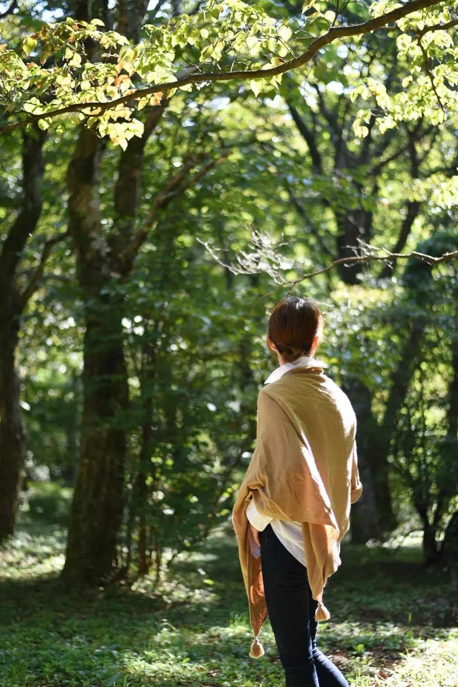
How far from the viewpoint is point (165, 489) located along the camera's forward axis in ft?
25.0

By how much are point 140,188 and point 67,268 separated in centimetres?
328

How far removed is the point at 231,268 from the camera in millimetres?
5250

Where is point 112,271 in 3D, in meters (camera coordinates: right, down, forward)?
(-1.27, -0.79, 8.05)

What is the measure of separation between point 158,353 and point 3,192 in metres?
4.60

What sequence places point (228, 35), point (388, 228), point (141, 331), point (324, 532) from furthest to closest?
point (388, 228), point (141, 331), point (228, 35), point (324, 532)

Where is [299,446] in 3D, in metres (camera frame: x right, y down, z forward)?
(0.27, 0.39, 2.80)

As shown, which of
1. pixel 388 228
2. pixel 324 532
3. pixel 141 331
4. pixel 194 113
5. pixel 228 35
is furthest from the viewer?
pixel 388 228

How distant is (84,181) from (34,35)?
399cm

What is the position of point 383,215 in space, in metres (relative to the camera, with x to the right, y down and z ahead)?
(3.10, -2.56, 14.74)

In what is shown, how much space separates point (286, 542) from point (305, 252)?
46.6 feet

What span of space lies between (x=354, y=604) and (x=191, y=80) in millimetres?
5248

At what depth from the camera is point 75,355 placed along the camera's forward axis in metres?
17.5

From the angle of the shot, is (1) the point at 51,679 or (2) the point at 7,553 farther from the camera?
(2) the point at 7,553

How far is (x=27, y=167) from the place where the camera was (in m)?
9.75

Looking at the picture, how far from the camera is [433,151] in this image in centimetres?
1338

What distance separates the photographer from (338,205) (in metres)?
8.58

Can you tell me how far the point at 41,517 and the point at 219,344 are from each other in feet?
29.0

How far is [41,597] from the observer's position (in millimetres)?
7286

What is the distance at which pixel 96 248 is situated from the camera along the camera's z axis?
805 centimetres

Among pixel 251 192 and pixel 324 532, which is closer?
pixel 324 532

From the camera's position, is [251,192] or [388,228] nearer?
[251,192]

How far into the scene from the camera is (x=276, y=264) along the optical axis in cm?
616
